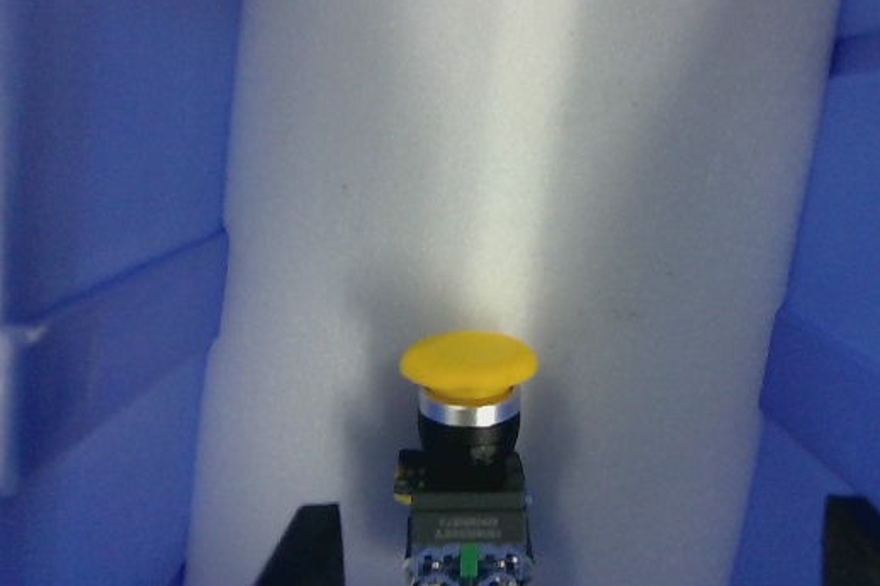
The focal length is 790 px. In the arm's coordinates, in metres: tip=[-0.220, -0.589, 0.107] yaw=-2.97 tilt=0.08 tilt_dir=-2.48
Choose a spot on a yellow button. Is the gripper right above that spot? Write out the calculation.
Yellow button: at (473, 369)
Where the gripper would land: (538, 395)
Gap right in the picture ≈ -0.020 m
Gap up in the picture ≈ 0.016 m
Picture right, in the arm's axes = (cos(yaw), sin(yaw)) = (cos(-2.97), sin(-2.97)) = (-0.985, -0.171)
Picture up, in the arm's axes = (-sin(yaw), cos(yaw)) = (0.171, -0.985)
Move = gap right · picture right + gap up · picture up = -0.020 · (-0.985, -0.171) + 0.016 · (0.171, -0.985) = (0.022, -0.012) m
Target = tip + move = (-0.220, -0.589) + (0.022, -0.012) = (-0.198, -0.601) m
Distance to move = √(0.022² + (-0.012)²) = 0.025 m
Lined up (within 0.02 m)? 0.025 ≥ 0.02, so no
